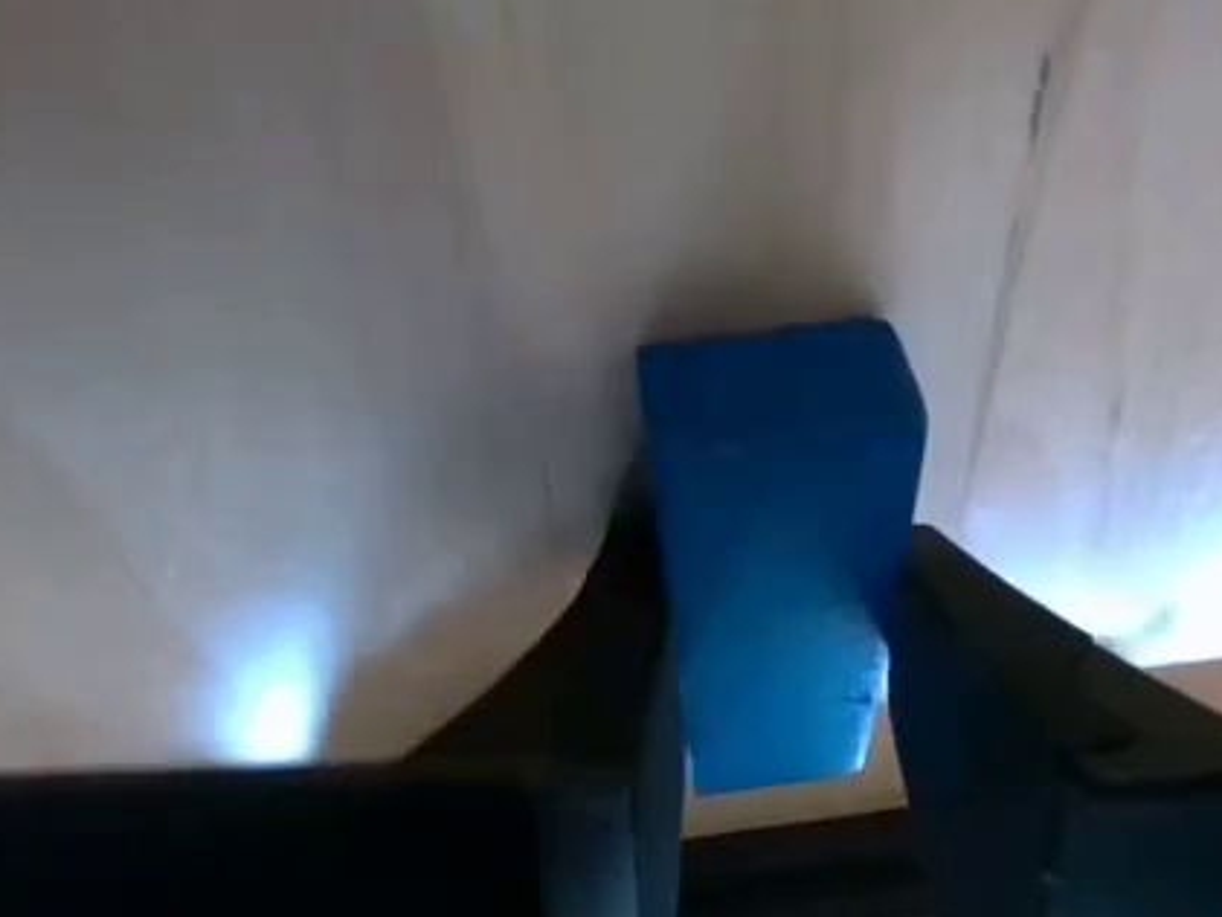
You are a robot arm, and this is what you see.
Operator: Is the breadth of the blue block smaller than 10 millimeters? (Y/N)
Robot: N.
